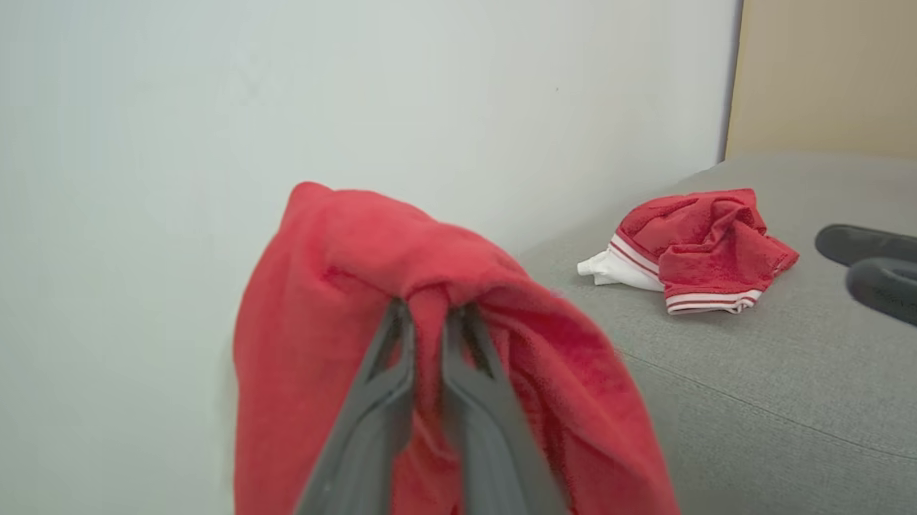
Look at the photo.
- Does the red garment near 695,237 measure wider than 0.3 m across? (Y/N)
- N.
